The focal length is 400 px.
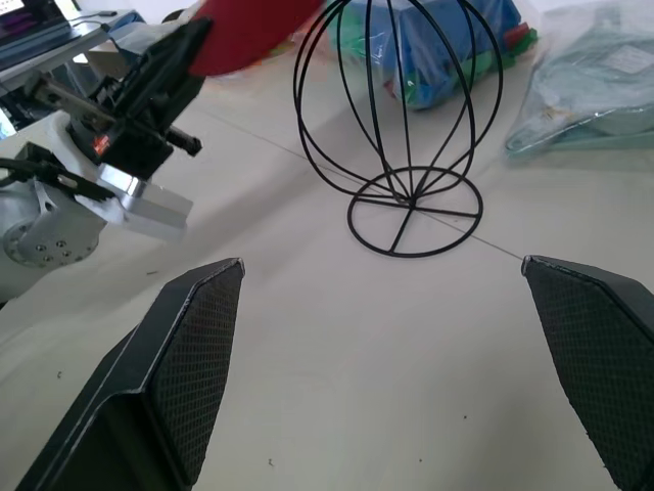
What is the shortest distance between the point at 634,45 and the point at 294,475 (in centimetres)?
48.4

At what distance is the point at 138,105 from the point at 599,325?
253 millimetres

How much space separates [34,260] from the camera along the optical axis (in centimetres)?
27.1

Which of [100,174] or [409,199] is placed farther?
[409,199]

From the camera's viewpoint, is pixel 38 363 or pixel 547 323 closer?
pixel 547 323

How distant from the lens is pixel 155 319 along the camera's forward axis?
68 millimetres

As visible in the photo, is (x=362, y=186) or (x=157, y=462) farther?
(x=362, y=186)

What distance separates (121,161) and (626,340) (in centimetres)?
25.5

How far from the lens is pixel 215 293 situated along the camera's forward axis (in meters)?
0.081

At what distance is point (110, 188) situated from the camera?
0.217 meters

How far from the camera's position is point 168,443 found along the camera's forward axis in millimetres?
62

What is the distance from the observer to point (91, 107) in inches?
9.03

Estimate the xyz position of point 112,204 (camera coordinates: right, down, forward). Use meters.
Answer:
(-0.122, -0.024, 0.233)

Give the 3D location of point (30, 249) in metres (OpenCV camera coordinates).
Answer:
(-0.193, 0.003, 0.264)

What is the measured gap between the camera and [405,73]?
46.7 cm

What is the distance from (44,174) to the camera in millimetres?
245

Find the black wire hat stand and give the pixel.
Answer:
(412, 202)

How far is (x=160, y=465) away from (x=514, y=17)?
2.036ft
